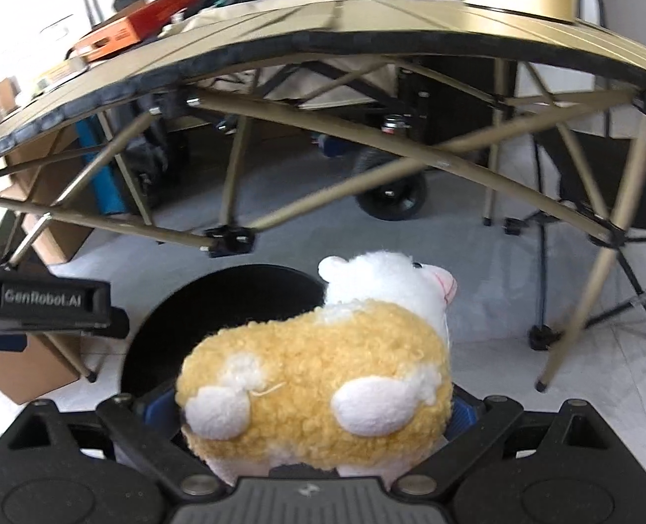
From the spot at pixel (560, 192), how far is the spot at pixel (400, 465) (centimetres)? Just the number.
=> 76.0
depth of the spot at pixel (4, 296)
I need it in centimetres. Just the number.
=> 10.0
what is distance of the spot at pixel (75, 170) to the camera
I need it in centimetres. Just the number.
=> 91.2
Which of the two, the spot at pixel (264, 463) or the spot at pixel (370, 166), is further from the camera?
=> spot at pixel (370, 166)
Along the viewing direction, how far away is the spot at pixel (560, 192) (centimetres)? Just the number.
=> 64.5
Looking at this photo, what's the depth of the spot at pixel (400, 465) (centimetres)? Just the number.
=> 8.6
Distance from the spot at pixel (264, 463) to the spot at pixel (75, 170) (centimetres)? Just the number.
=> 115.3
